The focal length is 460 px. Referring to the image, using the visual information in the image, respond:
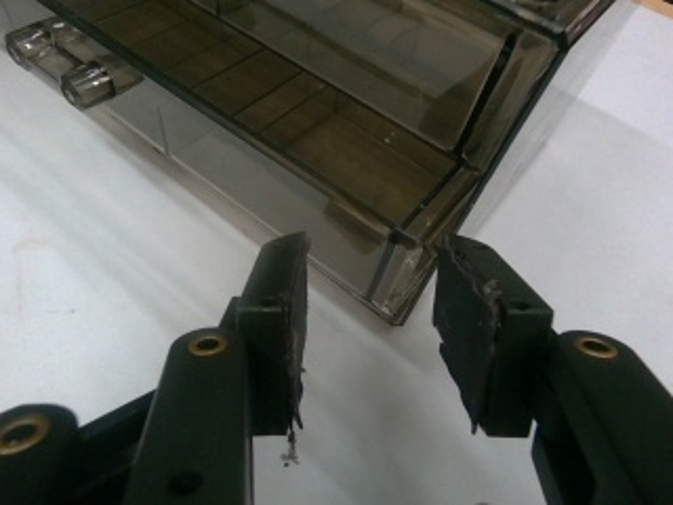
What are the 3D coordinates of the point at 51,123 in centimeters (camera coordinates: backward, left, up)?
(-18.3, 11.6, 5.3)

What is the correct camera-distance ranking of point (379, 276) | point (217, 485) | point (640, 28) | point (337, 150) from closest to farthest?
point (217, 485), point (379, 276), point (337, 150), point (640, 28)

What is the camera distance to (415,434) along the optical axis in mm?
135

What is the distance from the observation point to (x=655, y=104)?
0.820 ft

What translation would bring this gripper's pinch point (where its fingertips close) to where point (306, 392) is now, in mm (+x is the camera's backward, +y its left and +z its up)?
(-25, 16, -36)

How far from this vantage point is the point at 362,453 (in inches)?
5.11

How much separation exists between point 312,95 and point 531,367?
16.0cm

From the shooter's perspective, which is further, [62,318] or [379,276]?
[62,318]

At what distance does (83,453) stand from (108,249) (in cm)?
11.0

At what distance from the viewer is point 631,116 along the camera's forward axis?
0.788 feet

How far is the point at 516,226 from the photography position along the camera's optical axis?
0.186 meters

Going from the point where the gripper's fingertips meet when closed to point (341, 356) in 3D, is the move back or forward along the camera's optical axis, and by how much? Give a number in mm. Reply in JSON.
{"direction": "forward", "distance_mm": 32}

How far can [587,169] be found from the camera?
211mm

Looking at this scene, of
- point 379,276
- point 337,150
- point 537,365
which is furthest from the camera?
point 337,150

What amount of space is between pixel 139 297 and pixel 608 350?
0.130 meters

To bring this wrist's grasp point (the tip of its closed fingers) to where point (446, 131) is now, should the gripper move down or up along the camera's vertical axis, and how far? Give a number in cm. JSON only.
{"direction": "up", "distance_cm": 3.2}

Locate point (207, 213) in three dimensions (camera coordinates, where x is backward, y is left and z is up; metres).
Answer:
(-0.168, 0.048, 0.014)

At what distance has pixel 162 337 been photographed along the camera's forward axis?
140mm

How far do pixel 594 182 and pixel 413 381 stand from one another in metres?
0.133

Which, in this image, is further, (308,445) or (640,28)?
(640,28)

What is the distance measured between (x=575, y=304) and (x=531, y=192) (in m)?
0.054

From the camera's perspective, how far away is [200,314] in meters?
0.146

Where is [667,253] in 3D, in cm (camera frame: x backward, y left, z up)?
(-18.9, -13.6, 0.0)

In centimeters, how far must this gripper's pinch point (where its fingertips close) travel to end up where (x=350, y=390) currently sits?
4.5

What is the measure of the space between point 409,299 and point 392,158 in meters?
0.081

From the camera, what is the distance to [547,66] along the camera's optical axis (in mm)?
75

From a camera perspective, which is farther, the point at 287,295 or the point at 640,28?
the point at 640,28
